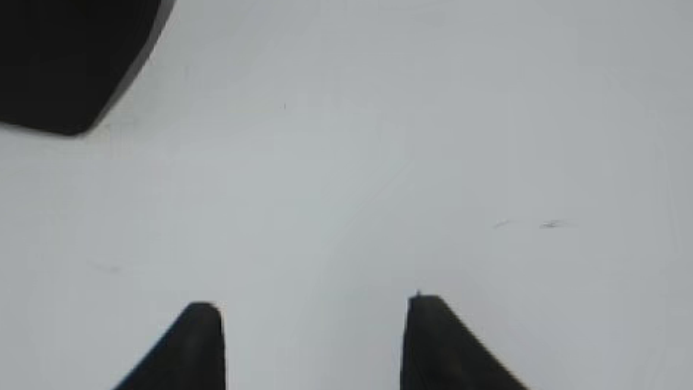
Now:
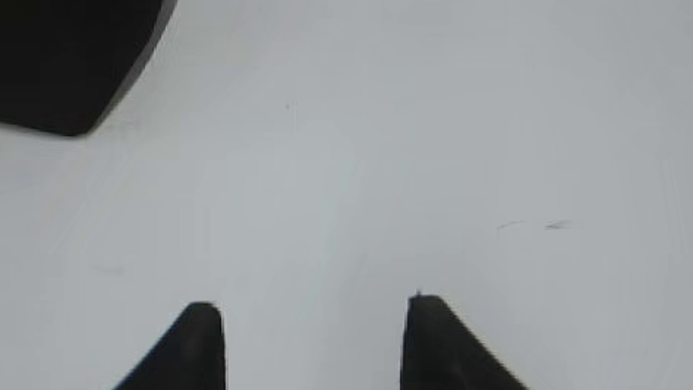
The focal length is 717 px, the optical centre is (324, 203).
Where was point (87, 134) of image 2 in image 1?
[85, 133]
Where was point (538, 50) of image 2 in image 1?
[536, 50]
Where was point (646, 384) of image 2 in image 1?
[644, 383]
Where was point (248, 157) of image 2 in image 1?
[247, 157]
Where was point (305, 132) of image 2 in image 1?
[304, 132]
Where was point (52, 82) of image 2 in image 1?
[50, 82]
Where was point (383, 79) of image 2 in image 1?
[381, 79]
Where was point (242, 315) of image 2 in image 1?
[241, 316]
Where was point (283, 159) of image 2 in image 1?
[282, 158]
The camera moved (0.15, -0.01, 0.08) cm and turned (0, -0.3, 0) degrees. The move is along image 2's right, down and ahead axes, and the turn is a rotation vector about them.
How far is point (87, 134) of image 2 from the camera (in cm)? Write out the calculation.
Match in image 1: (85, 133)
Lens distortion: small
Without the rotation = (85, 133) rotated by (0, 0.3, 0) degrees = (89, 133)
Shift in x = 89 - 87 = 2 px, too small to triangulate
Depth ≈ 42.4 cm
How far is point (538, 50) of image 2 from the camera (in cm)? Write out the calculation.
Match in image 1: (536, 50)
Lens distortion: small
Without the rotation = (536, 50) rotated by (0, 0.3, 0) degrees = (540, 50)
Shift in x = 540 - 538 = 2 px, too small to triangulate
Depth ≈ 47.8 cm
